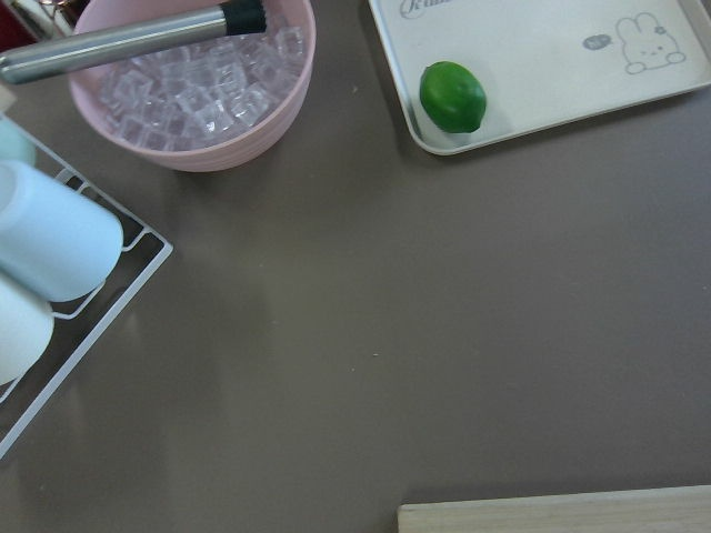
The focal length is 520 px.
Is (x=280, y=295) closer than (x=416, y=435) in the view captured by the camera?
No

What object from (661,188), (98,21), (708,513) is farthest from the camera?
(661,188)

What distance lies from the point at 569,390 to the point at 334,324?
19.7 centimetres

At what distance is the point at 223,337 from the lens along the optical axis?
0.439m

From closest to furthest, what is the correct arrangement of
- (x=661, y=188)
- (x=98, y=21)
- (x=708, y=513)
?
(x=708, y=513), (x=98, y=21), (x=661, y=188)

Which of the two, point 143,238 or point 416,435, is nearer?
point 416,435

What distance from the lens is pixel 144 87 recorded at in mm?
426

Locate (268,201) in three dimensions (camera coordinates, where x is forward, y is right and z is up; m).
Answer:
(0.471, -0.080, 0.062)

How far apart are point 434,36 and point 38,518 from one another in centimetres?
54.9

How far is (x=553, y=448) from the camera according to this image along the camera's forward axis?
40.4 centimetres

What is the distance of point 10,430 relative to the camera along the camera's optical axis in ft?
1.389

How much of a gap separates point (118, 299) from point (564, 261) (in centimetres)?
38.7

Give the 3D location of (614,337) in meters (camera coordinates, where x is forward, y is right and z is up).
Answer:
(0.425, 0.213, -0.056)

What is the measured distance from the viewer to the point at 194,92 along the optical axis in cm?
42.6

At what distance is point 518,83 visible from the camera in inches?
19.30

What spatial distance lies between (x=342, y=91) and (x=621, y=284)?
307 millimetres

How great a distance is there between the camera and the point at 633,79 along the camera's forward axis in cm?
48.7

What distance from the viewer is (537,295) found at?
43.8 cm

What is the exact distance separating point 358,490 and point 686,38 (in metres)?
0.517

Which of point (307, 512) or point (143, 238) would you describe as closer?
point (307, 512)

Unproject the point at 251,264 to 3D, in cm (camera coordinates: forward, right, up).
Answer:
(45.5, -9.2, 0.4)

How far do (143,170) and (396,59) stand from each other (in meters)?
0.264

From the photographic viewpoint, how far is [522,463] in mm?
402
